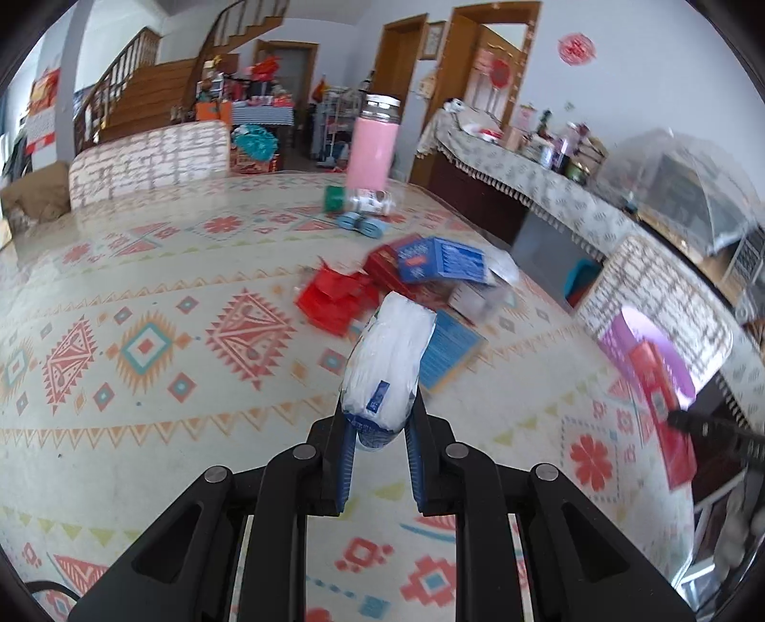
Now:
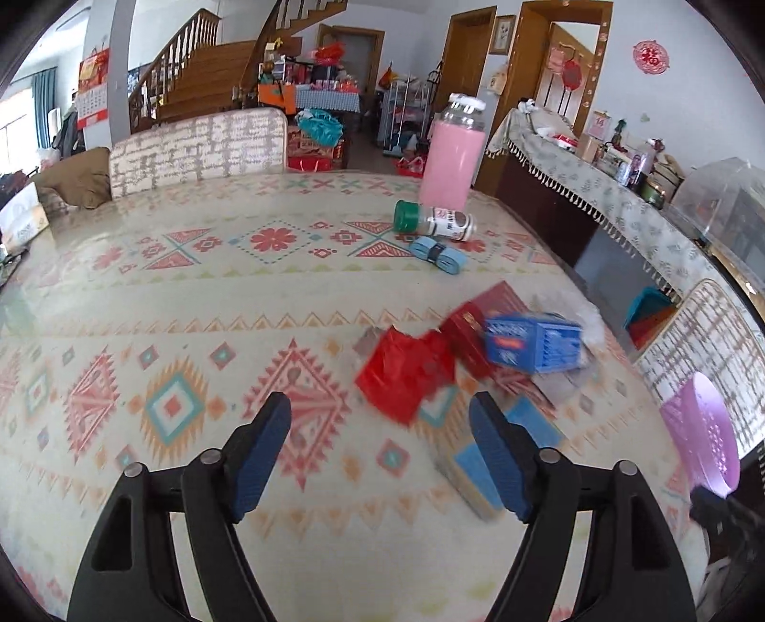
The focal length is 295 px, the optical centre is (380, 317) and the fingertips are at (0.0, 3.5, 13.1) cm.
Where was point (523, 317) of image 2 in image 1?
[423, 239]
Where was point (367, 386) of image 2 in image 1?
[307, 308]
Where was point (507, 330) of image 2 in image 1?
[413, 252]
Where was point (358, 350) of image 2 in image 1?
[297, 286]
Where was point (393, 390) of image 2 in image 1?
[328, 310]
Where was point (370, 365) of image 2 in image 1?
[307, 292]
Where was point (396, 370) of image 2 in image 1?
[328, 293]
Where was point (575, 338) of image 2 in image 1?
[477, 259]
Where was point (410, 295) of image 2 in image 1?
[339, 253]
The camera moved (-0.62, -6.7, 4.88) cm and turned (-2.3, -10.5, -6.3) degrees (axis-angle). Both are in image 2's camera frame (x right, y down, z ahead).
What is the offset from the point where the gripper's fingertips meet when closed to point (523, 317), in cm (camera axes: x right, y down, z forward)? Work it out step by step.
Match in image 1: (423, 239)
Lens distortion: small
With the camera's turn undone = (423, 239) rotated by (2.3, 10.5, 6.3) degrees = (491, 231)
Shift in y = 231 − 317 = -86 px
Pixels from centre = 231 − 317 = -86 px
Depth = (focal length × move down − pixels from centre × move ahead) / shift = (295 × (-6.7) − (-86) × 4.88) / (-86) = (-1976.5 − (-419.68)) / (-86) = -1556.82 / (-86) = 18.1 cm
Right of the camera ≈ 9.5 cm
Down from the camera ≈ 0.0 cm
Offset = (right, down, depth) − fingertips = (9.5, 0.0, 18.1) − (0.0, 3.5, 13.1) = (9.5, -3.5, 5.0) cm
Between the fingers? no
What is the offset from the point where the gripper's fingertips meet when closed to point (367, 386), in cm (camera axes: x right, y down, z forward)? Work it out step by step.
Match in image 1: (307, 308)
Lens distortion: small
With the camera's turn undone = (307, 308) rotated by (2.3, 10.5, 6.3) degrees = (364, 292)
Shift in y = 292 − 386 = -94 px
Pixels from centre = 292 − 317 = -25 px
Depth = (focal length × move down − pixels from centre × move ahead) / shift = (295 × (-6.7) − (-25) × 4.88) / (-94) = (-1976.5 − (-122)) / (-94) = -1854.5 / (-94) = 19.7 cm
Right of the camera = (x − centre x) × depth / focal length = (367 − 380) × 19.7 / 295 = -0.9 cm
Down from the camera = (y − centre y) × depth / focal length = (386 − 317) × 19.7 / 295 = 4.6 cm
Offset = (right, down, depth) − fingertips = (-0.9, 4.6, 19.7) − (0.0, 3.5, 13.1) = (-0.9, 1.1, 6.6) cm
Between the fingers? no
